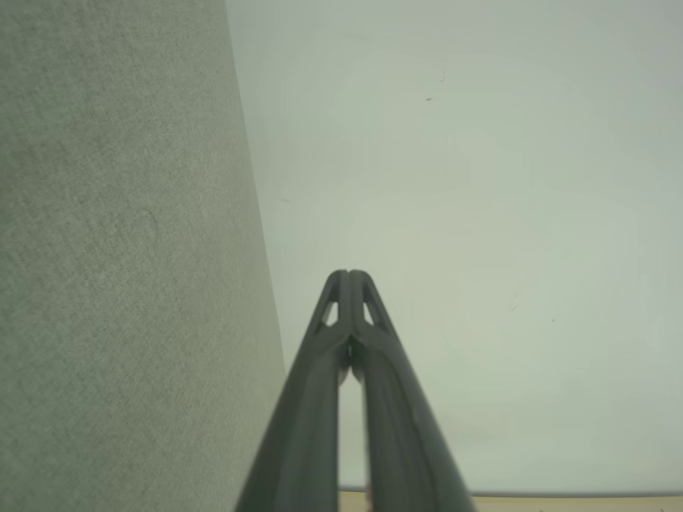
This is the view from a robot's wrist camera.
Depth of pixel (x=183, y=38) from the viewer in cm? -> ~25.3 cm
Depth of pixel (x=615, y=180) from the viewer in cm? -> ~53.6 cm
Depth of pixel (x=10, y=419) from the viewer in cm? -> ~12.6 cm
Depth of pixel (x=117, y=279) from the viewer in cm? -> ~18.2 cm
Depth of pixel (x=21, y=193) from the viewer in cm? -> ~12.9 cm
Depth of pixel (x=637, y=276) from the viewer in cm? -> ~60.5 cm
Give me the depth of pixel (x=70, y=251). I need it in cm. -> ~15.2 cm
